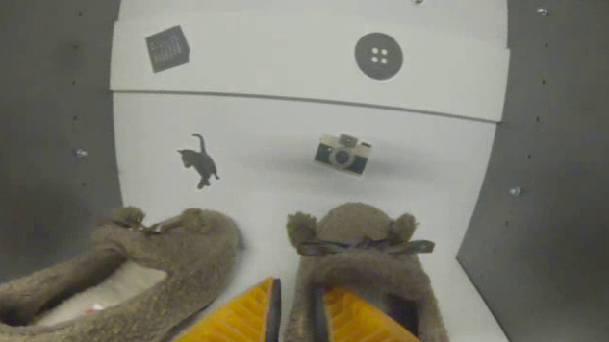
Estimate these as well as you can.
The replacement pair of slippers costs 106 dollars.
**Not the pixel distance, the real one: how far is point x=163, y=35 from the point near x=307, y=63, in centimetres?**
Roughly 12.5 centimetres.

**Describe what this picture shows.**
A gripper with orange fingers is at a fuzzy brown slipper, with another slipper to the left, on a white surface decorated with small pictures such as a cat, a camera and a button.

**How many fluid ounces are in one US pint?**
16 US fluid ounces

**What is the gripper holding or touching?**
A fuzzy brown slipper

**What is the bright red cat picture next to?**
The cat picture is dark grey, not red; it's beside the camera picture.

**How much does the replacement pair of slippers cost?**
The replacement pair costs 106 dollars.

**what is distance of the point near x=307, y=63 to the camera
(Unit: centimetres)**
Roughly 22.2 centimetres.

